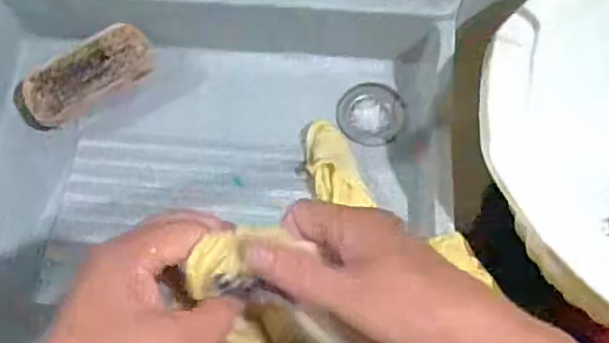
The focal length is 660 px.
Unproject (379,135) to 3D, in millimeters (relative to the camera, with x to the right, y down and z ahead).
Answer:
(69, -33, 612)

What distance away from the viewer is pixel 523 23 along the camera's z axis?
0.537 metres

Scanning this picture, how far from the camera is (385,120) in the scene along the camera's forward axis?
2.014 ft

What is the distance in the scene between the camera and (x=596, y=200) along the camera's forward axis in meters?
0.605

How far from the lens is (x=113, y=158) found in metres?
0.588

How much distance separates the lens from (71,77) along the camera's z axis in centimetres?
57.9

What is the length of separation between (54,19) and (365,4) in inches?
11.58

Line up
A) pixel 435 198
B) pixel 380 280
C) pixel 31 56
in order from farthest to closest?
pixel 31 56, pixel 435 198, pixel 380 280

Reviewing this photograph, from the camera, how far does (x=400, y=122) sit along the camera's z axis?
1.997 feet

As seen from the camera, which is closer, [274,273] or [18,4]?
[274,273]

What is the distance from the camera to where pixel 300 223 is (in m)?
0.335

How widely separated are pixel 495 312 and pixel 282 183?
1.020 feet

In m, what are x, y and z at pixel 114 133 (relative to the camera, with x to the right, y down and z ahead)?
(-0.173, -0.035, 0.592)

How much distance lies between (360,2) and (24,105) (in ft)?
1.028

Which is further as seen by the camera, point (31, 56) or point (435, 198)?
point (31, 56)

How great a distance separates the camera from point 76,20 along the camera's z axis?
0.633 meters

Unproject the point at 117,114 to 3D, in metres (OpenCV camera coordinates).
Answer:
(-0.170, -0.052, 0.593)

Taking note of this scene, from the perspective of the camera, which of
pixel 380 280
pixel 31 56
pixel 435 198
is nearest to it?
pixel 380 280

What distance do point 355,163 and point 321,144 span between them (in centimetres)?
3.4

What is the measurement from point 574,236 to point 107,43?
455mm

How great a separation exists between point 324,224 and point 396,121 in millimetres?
305

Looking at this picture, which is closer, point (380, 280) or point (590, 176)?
point (380, 280)

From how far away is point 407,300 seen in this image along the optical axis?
0.296 metres
